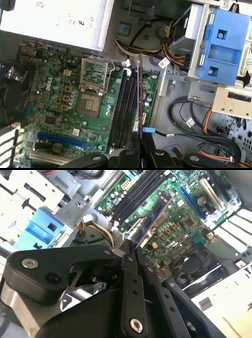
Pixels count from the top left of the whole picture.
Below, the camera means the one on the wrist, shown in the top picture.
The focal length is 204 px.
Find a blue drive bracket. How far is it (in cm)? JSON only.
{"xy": [225, 47], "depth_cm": 23.2}
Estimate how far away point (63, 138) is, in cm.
39.1
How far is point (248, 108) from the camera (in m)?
0.244
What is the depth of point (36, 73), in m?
0.392
